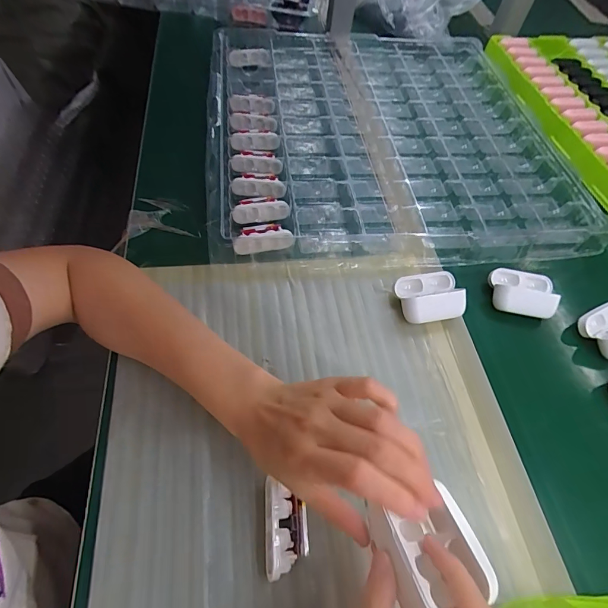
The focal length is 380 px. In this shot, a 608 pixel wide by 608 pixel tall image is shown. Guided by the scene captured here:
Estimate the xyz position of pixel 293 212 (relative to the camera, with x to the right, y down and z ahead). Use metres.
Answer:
(-0.011, -0.100, 0.414)

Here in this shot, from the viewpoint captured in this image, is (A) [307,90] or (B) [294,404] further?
(A) [307,90]

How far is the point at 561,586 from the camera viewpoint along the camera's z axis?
0.894 ft

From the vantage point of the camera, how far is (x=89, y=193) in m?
1.106

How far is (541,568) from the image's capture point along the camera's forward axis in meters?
0.277

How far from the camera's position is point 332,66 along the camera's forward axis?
60.4cm

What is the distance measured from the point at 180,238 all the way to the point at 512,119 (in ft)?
1.652

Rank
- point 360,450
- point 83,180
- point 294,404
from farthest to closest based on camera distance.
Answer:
point 83,180 → point 294,404 → point 360,450

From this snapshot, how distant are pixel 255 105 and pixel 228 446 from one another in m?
0.464

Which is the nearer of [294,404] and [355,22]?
[294,404]

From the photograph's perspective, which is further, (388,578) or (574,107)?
(574,107)

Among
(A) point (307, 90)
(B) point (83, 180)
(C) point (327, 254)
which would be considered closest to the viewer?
(C) point (327, 254)

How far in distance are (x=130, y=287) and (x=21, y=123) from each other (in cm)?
107.8

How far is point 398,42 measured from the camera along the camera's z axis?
654 mm

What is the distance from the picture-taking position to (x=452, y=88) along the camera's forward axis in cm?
60.0

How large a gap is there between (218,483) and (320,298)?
0.623 feet

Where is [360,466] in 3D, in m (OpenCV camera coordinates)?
(0.028, 0.081, 0.188)

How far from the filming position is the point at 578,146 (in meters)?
0.544

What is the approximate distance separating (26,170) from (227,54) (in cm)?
79.2

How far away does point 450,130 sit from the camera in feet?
1.830

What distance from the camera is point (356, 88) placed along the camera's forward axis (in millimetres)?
595

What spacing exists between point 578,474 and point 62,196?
129.7 centimetres

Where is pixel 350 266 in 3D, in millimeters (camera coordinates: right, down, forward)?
(49, -40, 400)
